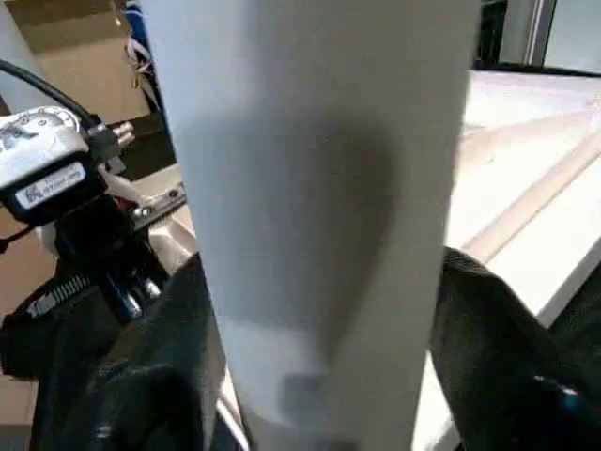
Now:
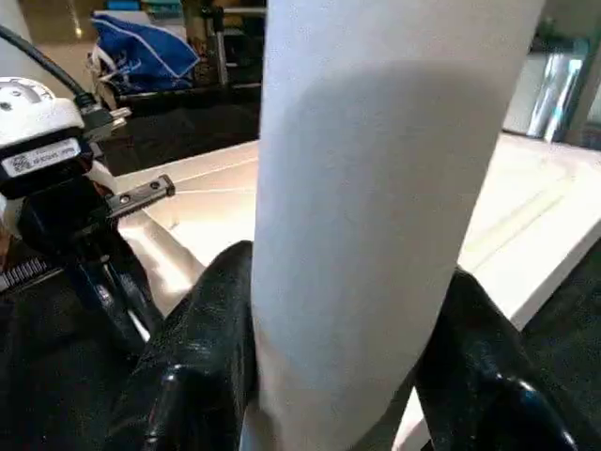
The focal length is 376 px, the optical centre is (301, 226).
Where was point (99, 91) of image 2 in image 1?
[139, 83]
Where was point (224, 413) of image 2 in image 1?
on the gripper
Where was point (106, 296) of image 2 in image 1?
[142, 302]
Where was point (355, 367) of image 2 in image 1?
out of view
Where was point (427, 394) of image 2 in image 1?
on the gripper
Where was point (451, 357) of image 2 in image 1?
on the gripper
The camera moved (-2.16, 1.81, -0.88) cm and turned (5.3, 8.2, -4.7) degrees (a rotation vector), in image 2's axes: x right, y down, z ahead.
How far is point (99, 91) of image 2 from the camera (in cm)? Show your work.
In image 1: (139, 83)
Lens distortion: small
Without the rotation = (139, 83) rotated by (-5.3, -8.2, 4.7) degrees = (89, 97)
Shift in x = 89 − 99 = -10 px
Pixels from centre = 89 − 301 = -212 px
Depth = (focal length × move right − pixels from centre × move ahead) / shift = (376 × (-2.16) − (-212) × (-0.88)) / (-10) = (-812.16 − 186.56) / (-10) = -998.72 / (-10) = 99.9 cm
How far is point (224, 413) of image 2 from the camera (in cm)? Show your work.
In image 1: it moves with the camera, so can't triangulate
Estimated depth ≈ 5.6 cm
